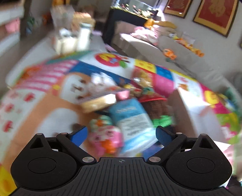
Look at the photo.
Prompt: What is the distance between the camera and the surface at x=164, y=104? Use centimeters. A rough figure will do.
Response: approx. 24 cm

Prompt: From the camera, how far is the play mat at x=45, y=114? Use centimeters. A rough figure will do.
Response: approx. 18 cm

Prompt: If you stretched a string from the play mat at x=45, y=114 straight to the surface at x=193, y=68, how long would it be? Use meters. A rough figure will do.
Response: approx. 1.47 m

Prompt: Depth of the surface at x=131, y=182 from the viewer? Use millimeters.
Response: approx. 44 mm

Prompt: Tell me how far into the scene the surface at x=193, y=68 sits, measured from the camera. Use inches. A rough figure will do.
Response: approx. 45 in

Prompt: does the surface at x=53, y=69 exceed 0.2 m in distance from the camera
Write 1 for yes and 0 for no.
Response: 1

